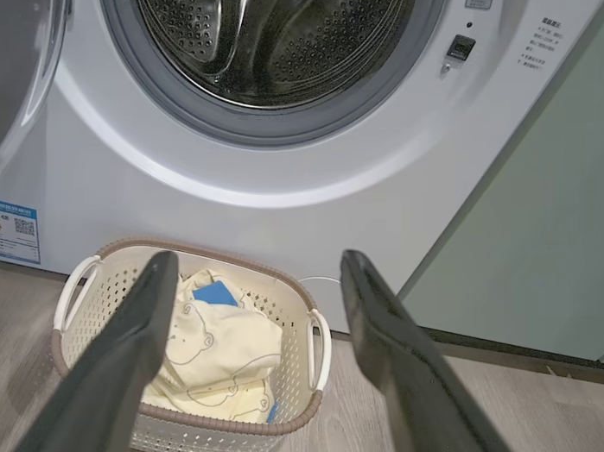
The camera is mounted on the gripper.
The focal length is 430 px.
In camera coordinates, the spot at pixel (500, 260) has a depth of 61.6 centimetres.
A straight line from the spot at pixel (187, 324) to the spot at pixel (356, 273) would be 42.5 centimetres long.
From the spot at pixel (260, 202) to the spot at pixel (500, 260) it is 34.5 centimetres.
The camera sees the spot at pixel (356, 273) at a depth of 9.3 centimetres.
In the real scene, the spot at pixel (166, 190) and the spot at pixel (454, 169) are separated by 34.8 centimetres, point to point.
